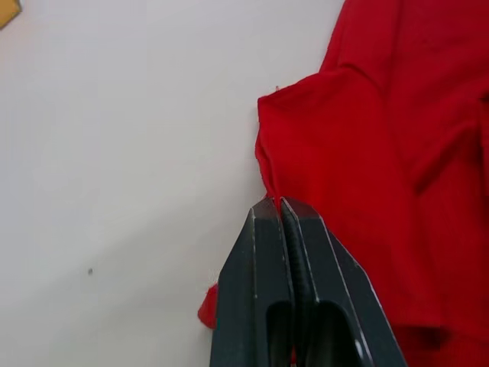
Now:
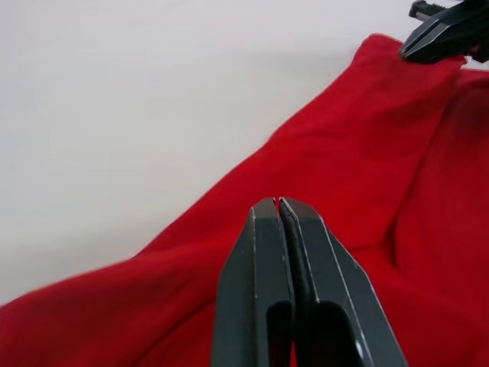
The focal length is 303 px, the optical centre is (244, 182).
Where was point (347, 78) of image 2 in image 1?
out of view
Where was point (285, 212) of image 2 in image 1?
on the gripper
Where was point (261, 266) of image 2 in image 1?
on the gripper
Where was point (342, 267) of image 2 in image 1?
on the gripper
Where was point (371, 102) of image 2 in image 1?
out of view
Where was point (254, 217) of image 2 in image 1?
on the gripper
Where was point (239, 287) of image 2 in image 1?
on the gripper
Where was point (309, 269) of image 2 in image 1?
on the gripper
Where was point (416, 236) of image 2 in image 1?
out of view
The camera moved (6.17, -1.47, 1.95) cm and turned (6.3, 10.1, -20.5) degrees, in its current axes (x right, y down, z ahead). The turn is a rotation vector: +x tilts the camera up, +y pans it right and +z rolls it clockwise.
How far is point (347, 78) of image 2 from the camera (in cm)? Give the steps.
Same point in image 1: out of view, so can't triangulate
Estimated depth: about 23.2 cm
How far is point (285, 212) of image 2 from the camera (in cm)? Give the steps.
Same point in image 1: it moves with the camera, so can't triangulate
Estimated depth: about 8.3 cm
